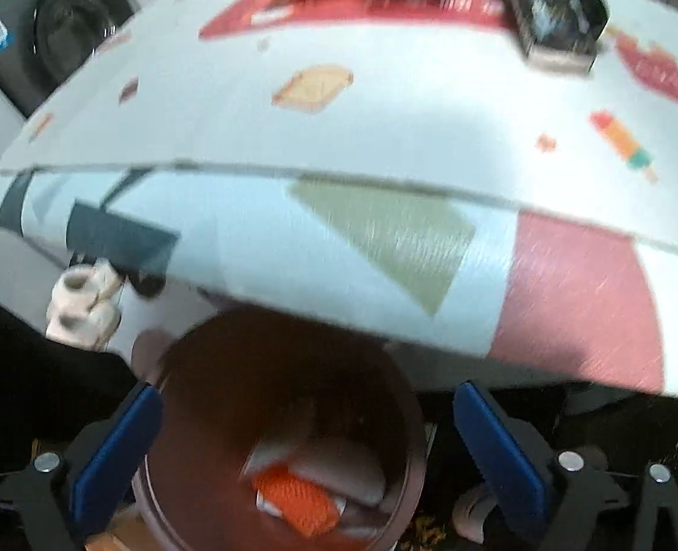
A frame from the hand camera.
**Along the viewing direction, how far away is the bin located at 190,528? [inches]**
10.7in

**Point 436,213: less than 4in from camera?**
no

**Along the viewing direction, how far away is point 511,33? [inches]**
8.4in

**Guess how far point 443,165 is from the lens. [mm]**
159mm

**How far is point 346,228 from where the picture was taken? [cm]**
15.6cm

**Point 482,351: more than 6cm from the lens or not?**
yes

